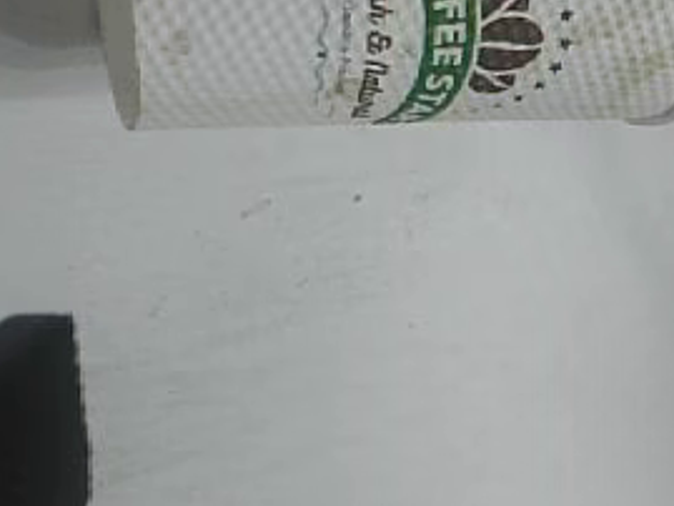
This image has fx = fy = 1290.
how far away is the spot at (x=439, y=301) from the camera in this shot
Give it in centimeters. 36.0 cm
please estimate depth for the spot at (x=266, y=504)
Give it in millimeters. 356 mm
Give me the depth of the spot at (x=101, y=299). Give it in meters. 0.319 m
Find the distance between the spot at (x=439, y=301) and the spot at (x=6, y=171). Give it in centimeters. 12.2 cm
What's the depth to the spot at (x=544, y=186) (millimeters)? 344 mm
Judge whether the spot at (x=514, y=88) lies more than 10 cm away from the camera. Yep
